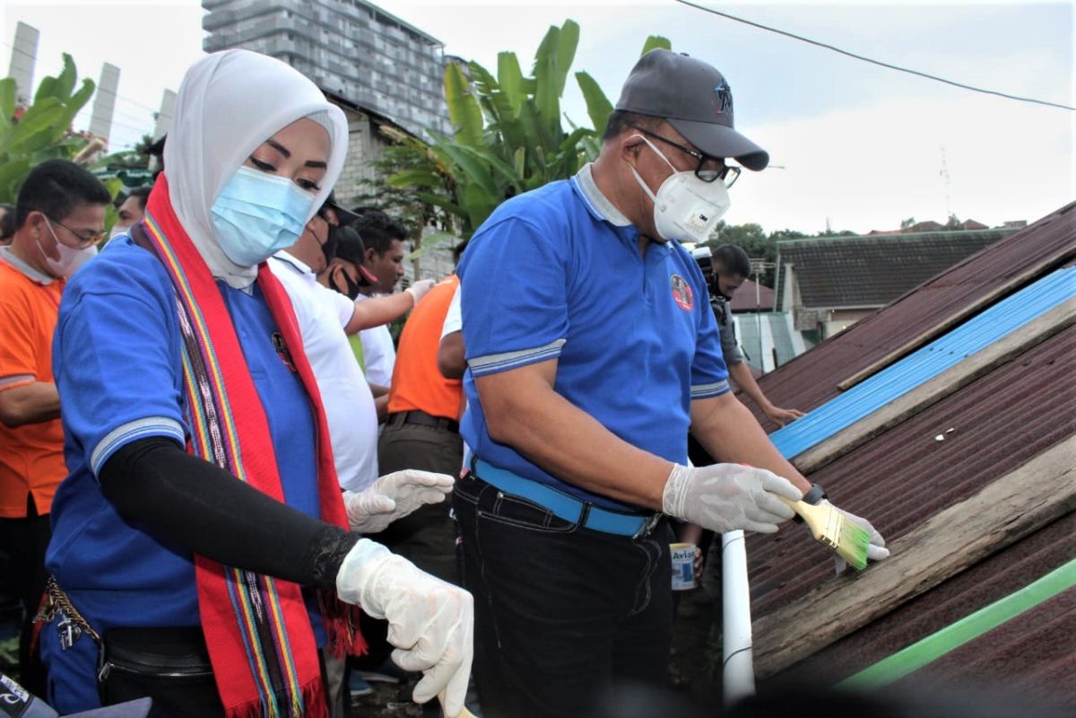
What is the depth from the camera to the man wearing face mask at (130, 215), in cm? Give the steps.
Edge pixels: (150, 186), (109, 239)
Actual span parallel to the image plane ≈ 31.8 cm
Span in the image = √((150 − 109)² + (239 − 186)²) = 67 px
Focal length ≈ 920 px
Distance = focal length × actual span ÷ span in the image = 920 × 31.8 ÷ 67 = 436.7 cm
